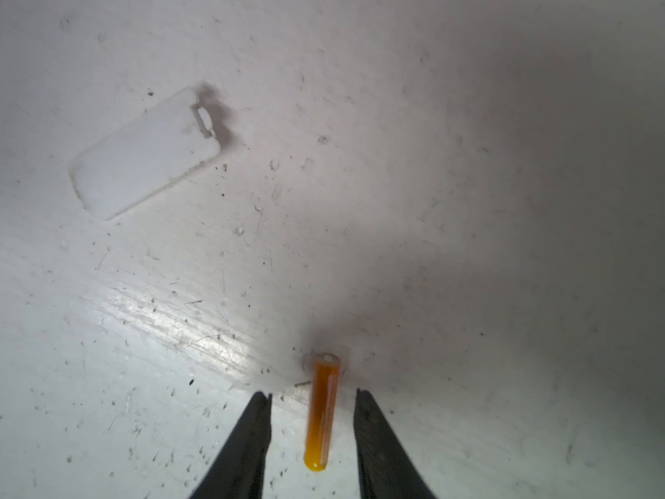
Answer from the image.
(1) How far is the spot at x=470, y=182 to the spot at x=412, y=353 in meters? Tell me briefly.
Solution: Close to 0.071 m.
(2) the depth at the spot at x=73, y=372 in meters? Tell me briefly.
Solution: 0.111 m, roughly.
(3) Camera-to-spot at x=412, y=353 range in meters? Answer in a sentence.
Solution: I'd say 0.124 m.
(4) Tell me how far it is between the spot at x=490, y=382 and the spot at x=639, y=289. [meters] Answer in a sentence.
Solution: It comes to 0.073 m.
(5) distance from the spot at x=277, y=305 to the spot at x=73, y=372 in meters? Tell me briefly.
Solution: Straight line: 0.091 m.
